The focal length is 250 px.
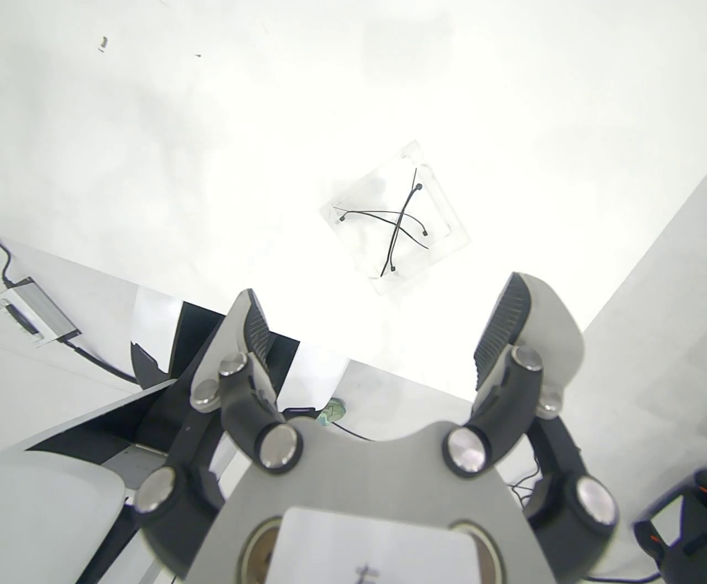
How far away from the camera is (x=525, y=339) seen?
3.19 inches

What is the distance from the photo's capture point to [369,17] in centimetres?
19.3

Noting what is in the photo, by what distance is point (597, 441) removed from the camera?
1.203 meters

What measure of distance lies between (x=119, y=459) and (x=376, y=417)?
3.017ft

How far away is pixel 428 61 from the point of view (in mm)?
201

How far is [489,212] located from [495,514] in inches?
9.23

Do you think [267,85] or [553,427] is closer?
[553,427]

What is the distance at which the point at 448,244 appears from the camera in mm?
250

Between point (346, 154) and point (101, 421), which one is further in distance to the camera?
point (101, 421)

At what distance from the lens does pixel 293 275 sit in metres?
0.267

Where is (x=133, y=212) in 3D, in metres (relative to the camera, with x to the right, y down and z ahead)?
(-0.242, -0.061, 0.248)

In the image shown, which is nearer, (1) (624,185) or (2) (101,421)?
(1) (624,185)

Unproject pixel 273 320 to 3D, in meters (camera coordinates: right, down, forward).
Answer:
(-0.117, 0.055, 0.284)

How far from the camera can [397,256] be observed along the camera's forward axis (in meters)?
0.256

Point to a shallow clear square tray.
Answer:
(450, 221)

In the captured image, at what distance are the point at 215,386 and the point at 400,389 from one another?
3.782 ft

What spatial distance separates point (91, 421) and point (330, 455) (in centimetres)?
58.8

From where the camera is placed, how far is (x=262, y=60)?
20.5cm
